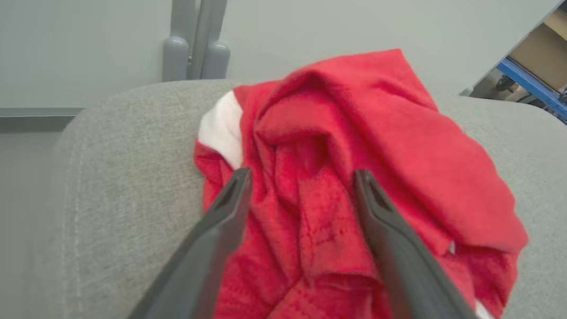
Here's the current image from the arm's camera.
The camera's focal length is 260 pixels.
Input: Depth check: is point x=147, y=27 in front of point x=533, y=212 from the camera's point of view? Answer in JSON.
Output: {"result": false}
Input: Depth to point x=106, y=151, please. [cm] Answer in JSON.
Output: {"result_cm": 15.8}
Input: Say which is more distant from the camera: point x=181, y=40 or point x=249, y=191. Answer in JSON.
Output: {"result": "point x=181, y=40"}
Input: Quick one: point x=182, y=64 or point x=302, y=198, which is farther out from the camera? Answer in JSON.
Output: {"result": "point x=182, y=64"}
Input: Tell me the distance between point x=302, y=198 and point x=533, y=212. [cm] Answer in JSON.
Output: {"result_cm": 27.3}
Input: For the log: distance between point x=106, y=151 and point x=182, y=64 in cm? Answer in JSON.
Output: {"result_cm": 33.3}
